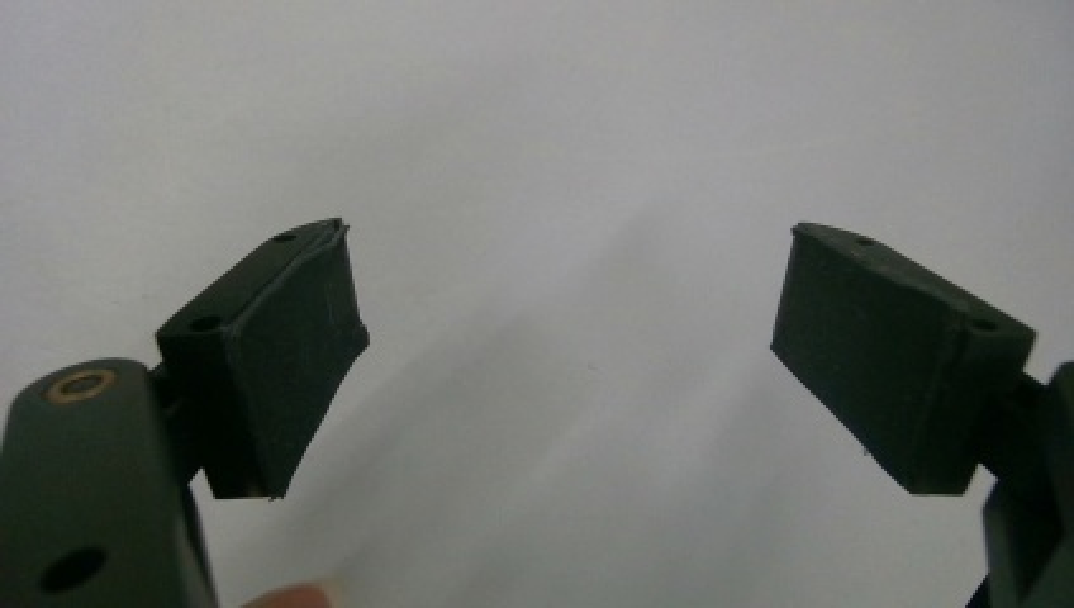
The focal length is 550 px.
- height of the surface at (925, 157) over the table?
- Approx. 0 mm.
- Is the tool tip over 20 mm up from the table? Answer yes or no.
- Yes.
